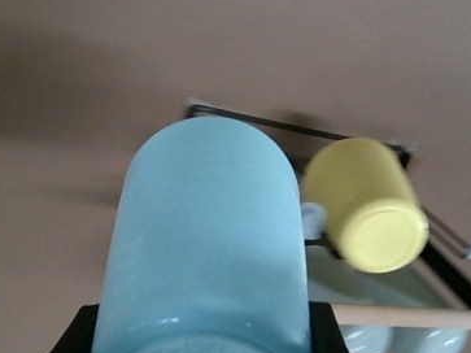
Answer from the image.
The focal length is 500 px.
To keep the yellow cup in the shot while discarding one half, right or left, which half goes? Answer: Left
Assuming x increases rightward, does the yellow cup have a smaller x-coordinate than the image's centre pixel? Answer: No
